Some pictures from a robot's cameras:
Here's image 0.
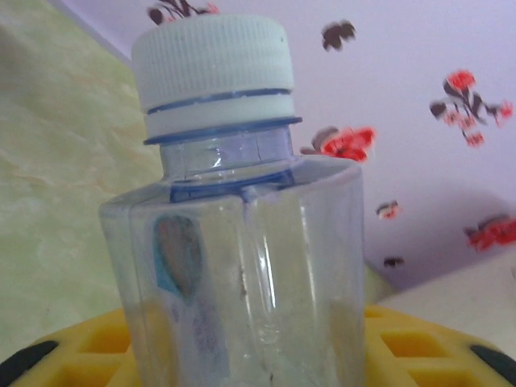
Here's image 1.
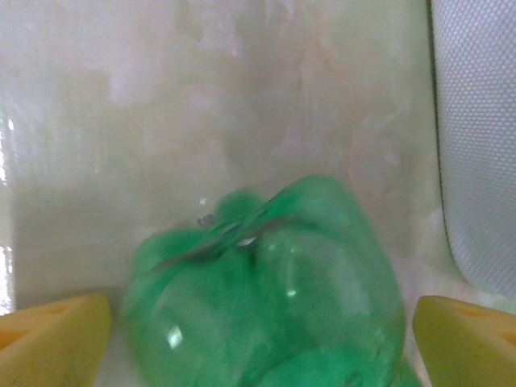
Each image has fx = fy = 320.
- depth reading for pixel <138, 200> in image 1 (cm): 9.3
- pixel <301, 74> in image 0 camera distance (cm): 44.2
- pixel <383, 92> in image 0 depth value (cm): 43.6
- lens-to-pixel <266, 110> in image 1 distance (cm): 10.2
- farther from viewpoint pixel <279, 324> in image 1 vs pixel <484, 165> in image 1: pixel <484, 165> in image 1
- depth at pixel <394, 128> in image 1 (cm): 11.8
